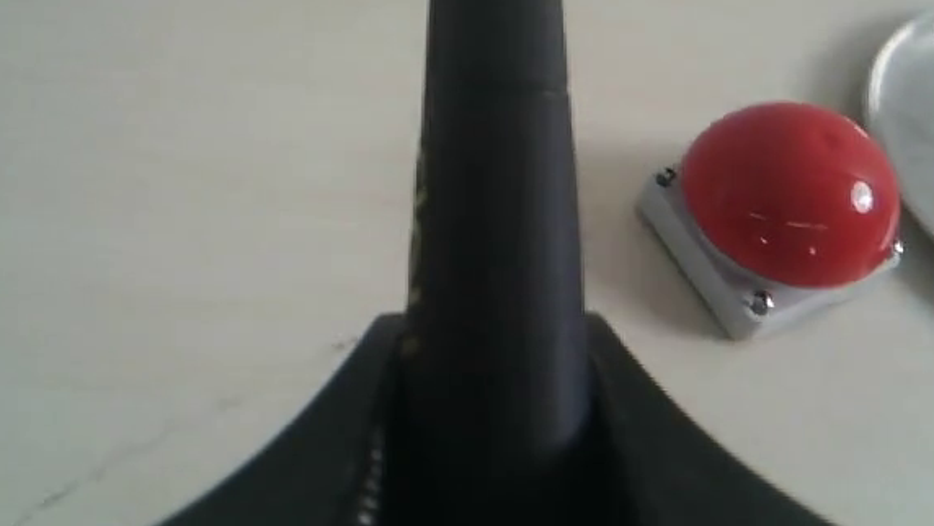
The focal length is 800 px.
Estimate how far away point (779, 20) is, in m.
0.504
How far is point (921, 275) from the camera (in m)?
0.388
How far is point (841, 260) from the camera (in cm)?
32.6
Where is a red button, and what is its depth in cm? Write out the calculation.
Pixel: (791, 190)
Edges: (720, 119), (870, 270)
Apparent span = √((870 - 720)² + (270 - 119)²) = 213 px
Real span ≈ 8.5 cm
Distance from the camera = focal length × real span / apparent span = 800 × 8.5 / 213 = 31.9 cm
